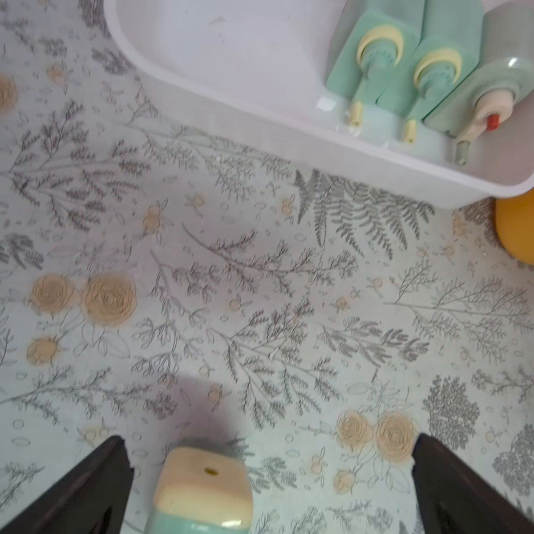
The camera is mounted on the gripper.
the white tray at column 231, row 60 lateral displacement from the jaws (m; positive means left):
0.042
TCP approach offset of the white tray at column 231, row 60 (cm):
27.9
